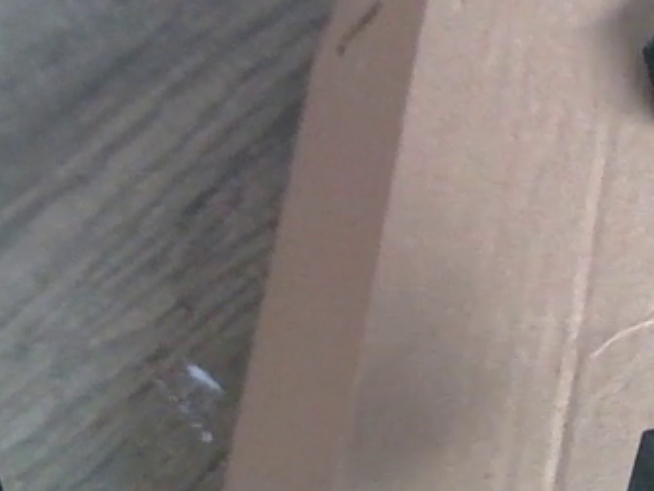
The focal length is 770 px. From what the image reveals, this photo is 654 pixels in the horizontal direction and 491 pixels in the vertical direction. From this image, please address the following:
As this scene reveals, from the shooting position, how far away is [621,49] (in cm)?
12.6

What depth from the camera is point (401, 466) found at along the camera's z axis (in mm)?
117

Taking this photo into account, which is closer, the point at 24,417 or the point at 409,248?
the point at 409,248

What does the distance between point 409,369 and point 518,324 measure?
1.8 cm

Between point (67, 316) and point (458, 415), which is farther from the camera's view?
point (67, 316)

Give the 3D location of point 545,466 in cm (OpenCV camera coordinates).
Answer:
(3.3, 3.3, 11.7)

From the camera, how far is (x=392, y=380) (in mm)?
119

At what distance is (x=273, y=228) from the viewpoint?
0.241 m

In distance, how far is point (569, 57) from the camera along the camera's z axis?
125 mm

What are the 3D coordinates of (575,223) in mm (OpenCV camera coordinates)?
(39, -4, 121)

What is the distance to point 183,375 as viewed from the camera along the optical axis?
233 millimetres

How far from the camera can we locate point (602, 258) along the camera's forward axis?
12.0 centimetres

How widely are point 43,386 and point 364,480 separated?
0.458 feet

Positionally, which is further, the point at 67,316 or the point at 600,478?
the point at 67,316

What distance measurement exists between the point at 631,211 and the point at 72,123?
6.68 inches

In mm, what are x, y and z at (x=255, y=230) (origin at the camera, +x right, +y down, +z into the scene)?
(-22, -5, 239)

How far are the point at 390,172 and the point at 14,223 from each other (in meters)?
0.144

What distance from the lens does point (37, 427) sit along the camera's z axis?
0.734 ft

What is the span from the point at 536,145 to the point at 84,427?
0.163m

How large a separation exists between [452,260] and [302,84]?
0.137 m

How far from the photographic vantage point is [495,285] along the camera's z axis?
12.0cm
